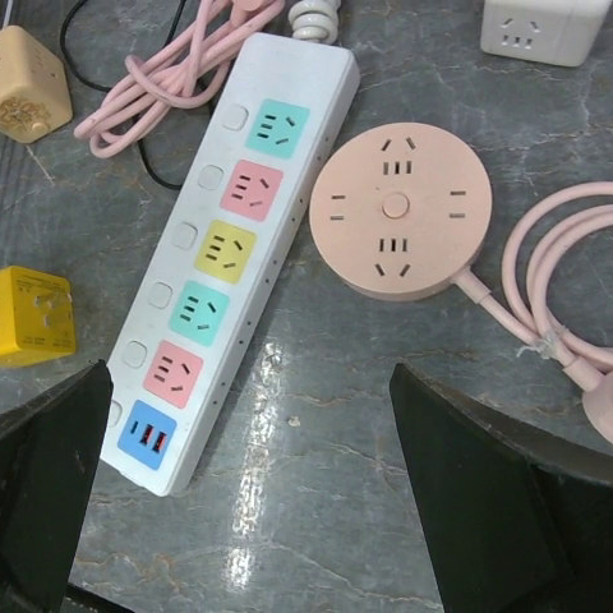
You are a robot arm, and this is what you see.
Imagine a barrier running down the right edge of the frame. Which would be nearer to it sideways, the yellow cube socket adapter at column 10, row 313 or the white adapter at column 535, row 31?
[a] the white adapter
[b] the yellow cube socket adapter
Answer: a
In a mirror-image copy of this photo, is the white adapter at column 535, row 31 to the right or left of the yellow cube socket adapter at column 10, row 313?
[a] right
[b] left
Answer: b
